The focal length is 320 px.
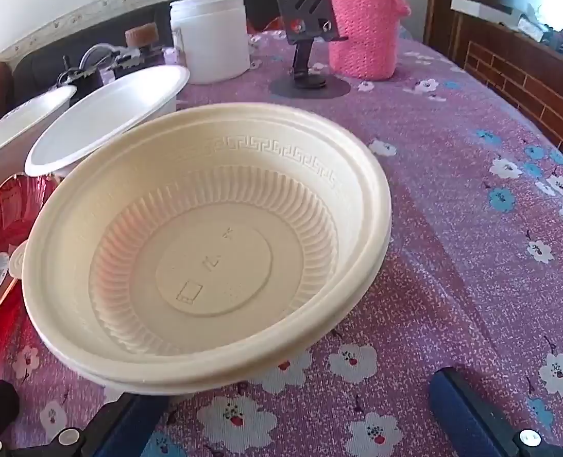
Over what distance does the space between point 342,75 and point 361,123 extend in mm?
128

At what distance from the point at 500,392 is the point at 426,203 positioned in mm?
113

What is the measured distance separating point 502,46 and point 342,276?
1.154 meters

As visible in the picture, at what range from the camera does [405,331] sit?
118 millimetres

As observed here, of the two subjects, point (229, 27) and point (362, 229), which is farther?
point (229, 27)

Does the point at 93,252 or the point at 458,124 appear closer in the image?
the point at 93,252

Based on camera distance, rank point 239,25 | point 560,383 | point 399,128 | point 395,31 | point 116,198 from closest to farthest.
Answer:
point 560,383
point 116,198
point 399,128
point 395,31
point 239,25

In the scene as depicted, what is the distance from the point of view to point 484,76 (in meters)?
0.880

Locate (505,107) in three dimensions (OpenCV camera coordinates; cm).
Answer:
(24.1, -14.6, 26.8)

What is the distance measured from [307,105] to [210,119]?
13.2cm

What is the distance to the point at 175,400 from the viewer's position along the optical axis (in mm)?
103

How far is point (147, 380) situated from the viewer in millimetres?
63

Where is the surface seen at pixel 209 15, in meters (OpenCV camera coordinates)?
(-0.078, -0.231, 0.277)

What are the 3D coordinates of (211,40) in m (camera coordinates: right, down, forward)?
(-0.077, -0.210, 0.299)

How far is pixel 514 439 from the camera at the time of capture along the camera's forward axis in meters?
0.052

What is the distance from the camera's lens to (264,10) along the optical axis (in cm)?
111.9

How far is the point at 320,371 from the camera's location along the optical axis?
10.9 centimetres

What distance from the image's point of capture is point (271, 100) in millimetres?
279

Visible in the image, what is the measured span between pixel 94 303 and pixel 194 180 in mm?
85

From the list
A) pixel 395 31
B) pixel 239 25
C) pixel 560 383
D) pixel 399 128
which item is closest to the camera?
pixel 560 383

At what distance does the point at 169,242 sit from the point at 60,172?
0.286ft

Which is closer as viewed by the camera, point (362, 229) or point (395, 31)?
point (362, 229)

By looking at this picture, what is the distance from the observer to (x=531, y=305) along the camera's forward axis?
0.395ft
